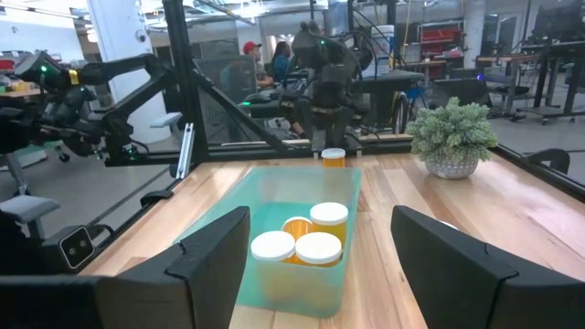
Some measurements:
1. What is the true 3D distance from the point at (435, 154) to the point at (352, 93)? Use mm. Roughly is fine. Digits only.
194
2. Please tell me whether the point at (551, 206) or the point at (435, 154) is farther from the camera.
point at (435, 154)
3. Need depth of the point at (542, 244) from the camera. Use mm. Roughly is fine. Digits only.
368
